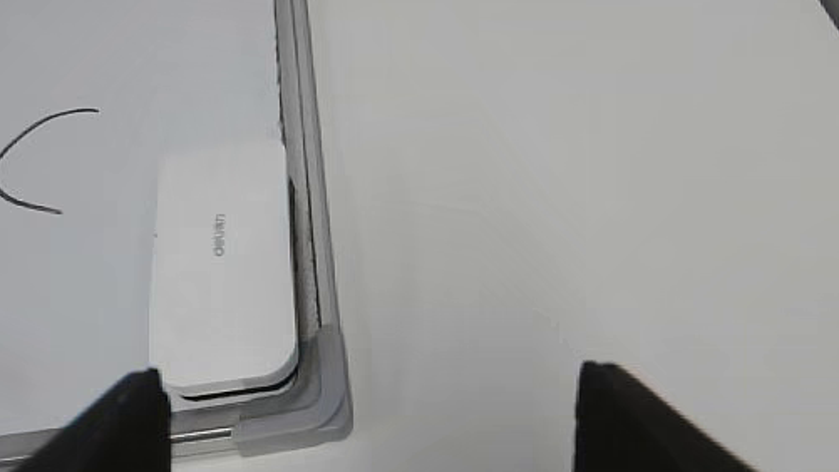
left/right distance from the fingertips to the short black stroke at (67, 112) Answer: 6 in left
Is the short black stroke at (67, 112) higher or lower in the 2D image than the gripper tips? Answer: higher
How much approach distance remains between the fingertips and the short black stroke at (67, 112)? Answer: roughly 14 in
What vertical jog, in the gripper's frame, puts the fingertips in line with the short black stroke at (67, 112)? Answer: 2 in down
